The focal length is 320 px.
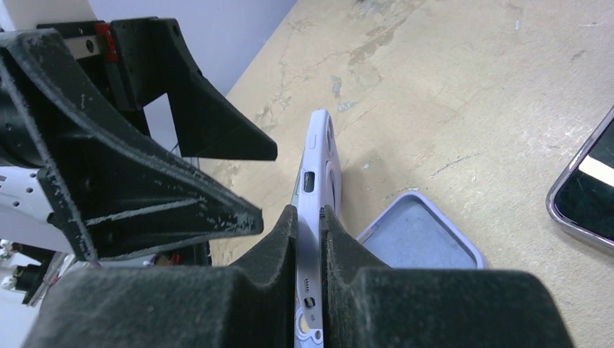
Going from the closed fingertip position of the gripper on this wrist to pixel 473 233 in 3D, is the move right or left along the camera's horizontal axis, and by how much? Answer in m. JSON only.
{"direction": "right", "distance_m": 0.099}

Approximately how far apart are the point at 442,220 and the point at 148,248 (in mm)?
165

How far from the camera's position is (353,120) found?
311 millimetres

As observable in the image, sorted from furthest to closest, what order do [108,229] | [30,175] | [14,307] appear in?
1. [14,307]
2. [30,175]
3. [108,229]

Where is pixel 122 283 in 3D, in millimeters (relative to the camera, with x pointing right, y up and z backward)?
(-21, -11, -34)

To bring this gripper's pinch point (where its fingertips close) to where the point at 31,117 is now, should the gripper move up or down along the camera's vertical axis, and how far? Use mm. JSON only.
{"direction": "up", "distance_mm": 37}

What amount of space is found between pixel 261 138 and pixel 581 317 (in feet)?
0.686

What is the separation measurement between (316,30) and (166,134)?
1.315ft

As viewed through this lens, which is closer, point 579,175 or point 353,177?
point 579,175

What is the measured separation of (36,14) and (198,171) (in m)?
0.095

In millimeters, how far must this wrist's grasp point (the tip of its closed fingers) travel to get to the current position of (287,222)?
33

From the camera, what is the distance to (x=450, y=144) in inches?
8.86

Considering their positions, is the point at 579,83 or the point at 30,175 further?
the point at 30,175

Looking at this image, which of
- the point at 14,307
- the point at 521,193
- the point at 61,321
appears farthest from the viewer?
the point at 14,307

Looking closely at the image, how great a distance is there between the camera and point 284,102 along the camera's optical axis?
0.429 metres

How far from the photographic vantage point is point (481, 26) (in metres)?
0.248

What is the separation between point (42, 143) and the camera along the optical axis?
4.61 inches

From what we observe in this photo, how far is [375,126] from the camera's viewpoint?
0.938 feet

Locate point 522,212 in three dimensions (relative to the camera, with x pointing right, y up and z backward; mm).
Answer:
(118, -19, -175)

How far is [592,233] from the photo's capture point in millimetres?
143

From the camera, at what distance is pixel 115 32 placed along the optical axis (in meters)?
0.171

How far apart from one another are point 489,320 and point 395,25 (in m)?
0.350

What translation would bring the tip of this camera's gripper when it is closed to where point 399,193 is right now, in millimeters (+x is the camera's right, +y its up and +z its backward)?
(67, 4, -89)

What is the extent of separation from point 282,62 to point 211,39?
0.174 m

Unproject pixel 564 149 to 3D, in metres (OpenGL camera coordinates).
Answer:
(0.140, 0.016, -0.173)

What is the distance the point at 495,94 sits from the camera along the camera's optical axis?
0.216 meters
